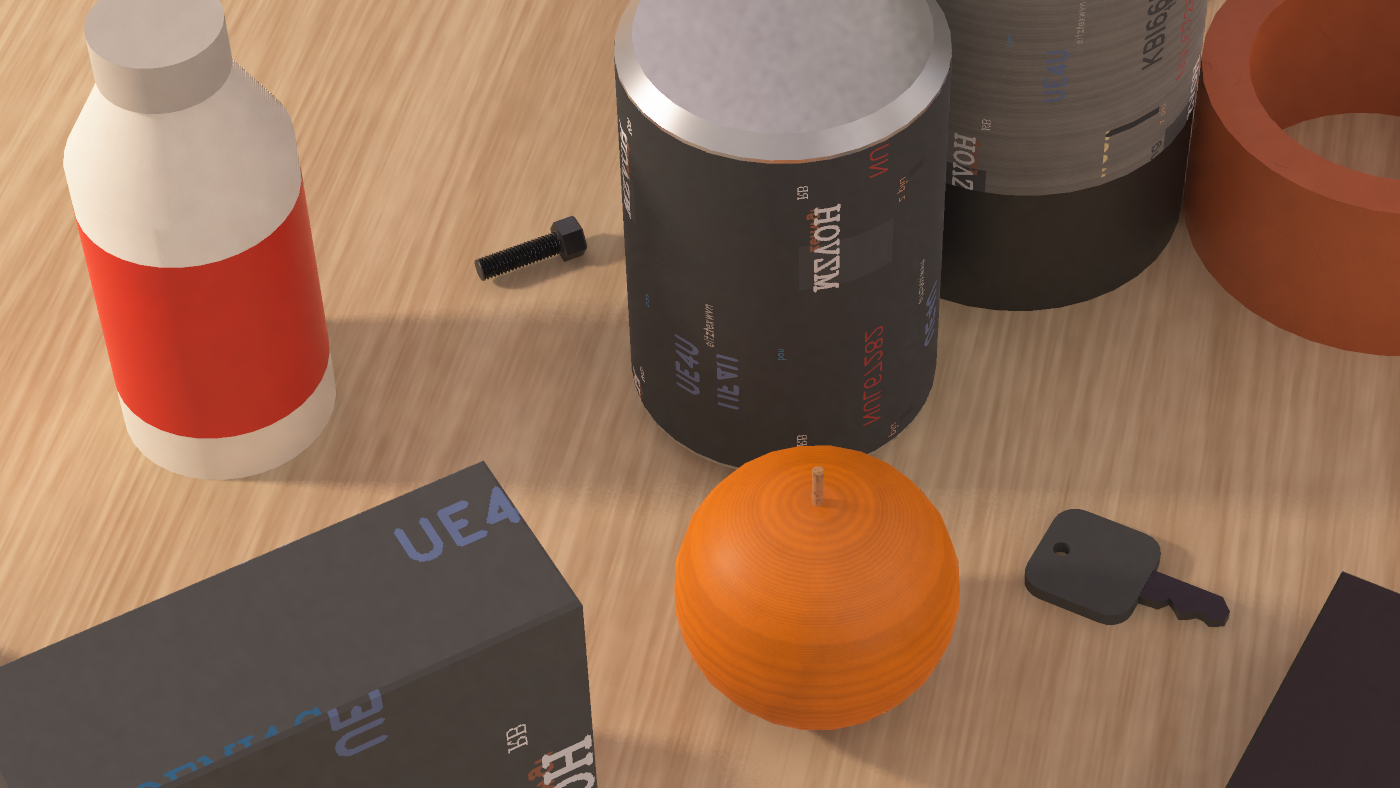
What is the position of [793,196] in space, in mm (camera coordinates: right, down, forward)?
(20, -42, 662)

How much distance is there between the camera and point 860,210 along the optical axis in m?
0.670

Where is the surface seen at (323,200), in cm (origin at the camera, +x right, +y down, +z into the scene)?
(-9.7, -5.0, 80.1)

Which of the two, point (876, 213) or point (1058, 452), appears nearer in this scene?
point (876, 213)

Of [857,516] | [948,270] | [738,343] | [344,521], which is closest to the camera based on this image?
[344,521]

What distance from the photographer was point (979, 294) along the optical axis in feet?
2.516

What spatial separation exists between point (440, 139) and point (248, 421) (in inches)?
4.83

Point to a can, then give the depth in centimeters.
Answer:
[783,217], 66.7 centimeters

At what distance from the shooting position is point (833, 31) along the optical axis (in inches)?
26.59

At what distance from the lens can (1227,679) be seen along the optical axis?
0.692m

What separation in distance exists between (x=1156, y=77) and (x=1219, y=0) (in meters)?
0.130

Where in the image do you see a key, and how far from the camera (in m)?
[1111, 573], 0.708 m

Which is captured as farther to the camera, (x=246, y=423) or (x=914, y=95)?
(x=246, y=423)

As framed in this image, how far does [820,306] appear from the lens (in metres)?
0.688

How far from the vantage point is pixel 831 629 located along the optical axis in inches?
25.40

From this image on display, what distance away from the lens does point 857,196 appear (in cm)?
66.7

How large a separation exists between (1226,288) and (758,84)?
16.5cm

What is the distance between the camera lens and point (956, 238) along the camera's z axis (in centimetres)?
75.5

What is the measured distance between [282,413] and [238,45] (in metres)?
0.153
